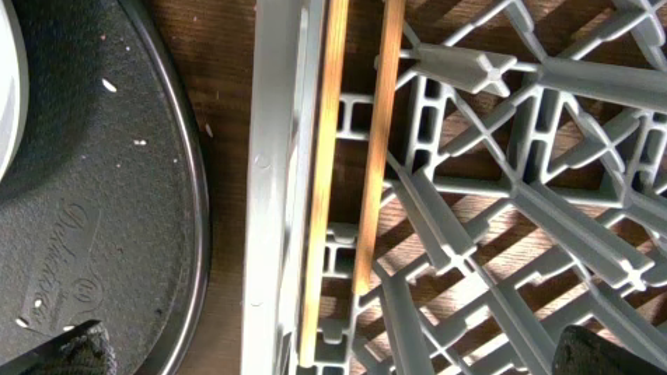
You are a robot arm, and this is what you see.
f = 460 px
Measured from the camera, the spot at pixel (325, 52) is 0.178 meters away.
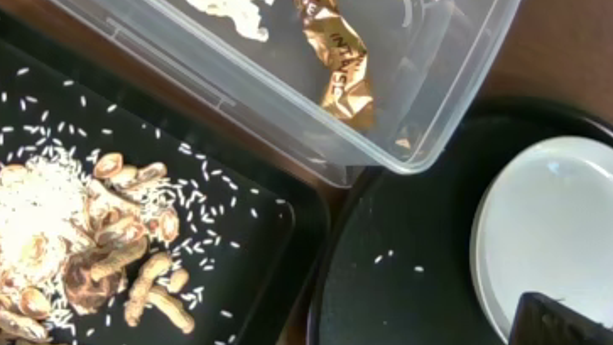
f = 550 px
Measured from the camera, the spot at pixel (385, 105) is 0.420 meters away.
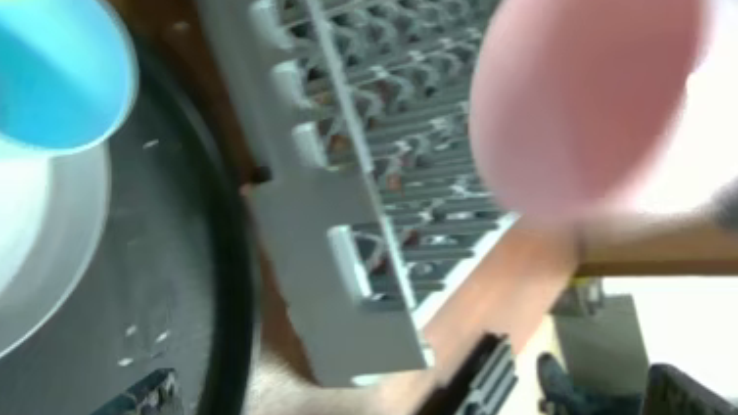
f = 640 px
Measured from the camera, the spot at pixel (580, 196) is 0.154 meters away.
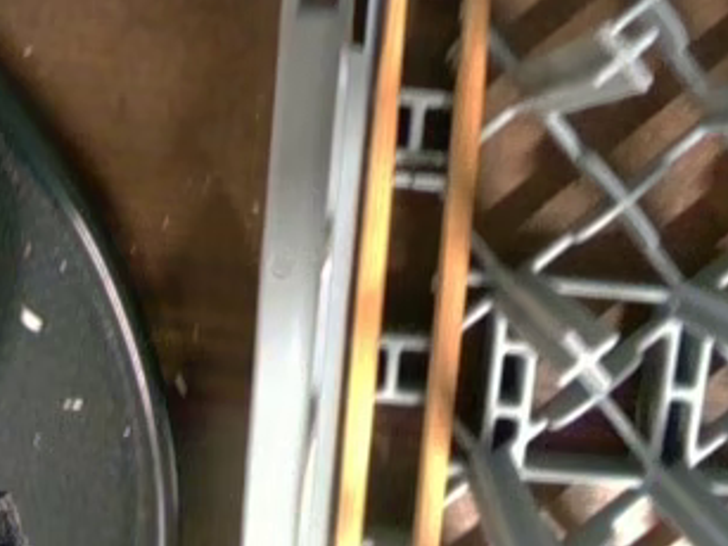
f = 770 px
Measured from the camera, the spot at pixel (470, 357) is 0.225 meters away.
